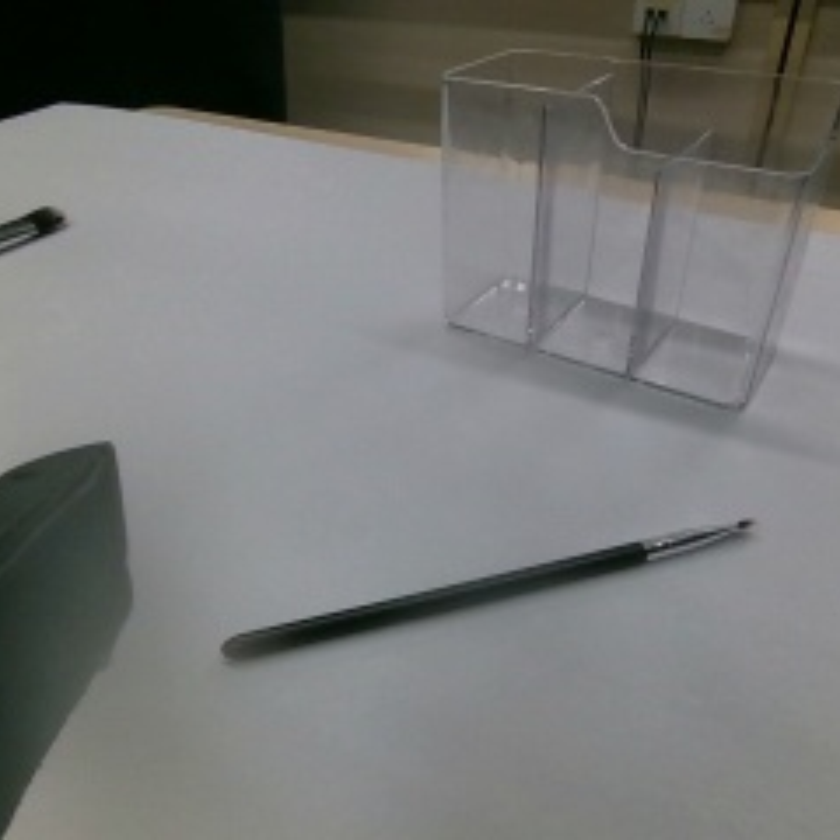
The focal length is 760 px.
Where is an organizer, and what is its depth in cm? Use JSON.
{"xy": [638, 169], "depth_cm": 24.3}
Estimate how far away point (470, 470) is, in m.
0.25
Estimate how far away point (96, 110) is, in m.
0.64
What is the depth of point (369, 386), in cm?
28.8
